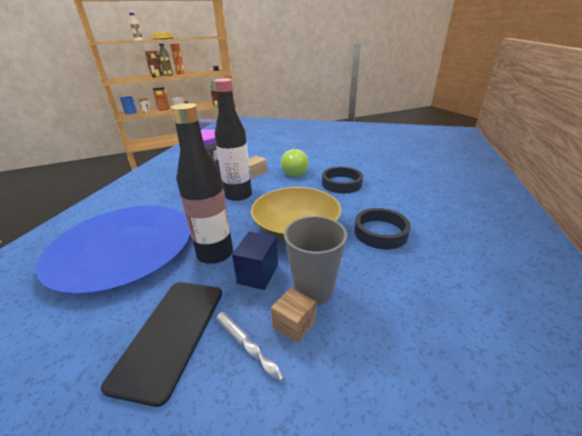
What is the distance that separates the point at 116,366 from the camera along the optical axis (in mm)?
321

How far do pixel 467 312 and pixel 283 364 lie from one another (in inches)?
9.55

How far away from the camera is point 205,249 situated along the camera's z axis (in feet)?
1.479

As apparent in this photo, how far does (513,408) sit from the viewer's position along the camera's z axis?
284 mm

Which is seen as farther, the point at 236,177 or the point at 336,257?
the point at 236,177

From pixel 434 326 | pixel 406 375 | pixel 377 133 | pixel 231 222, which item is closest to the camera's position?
pixel 406 375

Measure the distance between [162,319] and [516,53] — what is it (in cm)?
101.9

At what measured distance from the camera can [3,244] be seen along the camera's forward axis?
1.567 meters

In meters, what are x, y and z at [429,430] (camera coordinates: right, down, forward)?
(0.126, 0.193, 0.271)

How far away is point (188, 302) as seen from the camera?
393mm

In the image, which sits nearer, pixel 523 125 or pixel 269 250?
pixel 269 250

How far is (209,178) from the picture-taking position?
0.397 m

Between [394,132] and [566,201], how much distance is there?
1.830 feet

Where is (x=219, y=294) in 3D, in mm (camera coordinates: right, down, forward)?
(-97, 104, 403)

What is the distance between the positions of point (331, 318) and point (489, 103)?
915 mm

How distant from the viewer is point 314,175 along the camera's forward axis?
0.725 metres

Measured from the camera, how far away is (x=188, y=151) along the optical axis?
0.380 m

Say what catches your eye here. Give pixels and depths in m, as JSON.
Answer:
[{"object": "phone", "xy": [163, 346], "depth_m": 0.339}, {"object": "plate", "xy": [113, 249], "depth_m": 0.497}, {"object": "cube", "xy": [294, 314], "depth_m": 0.335}, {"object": "bottle", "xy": [231, 145], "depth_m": 0.565}]
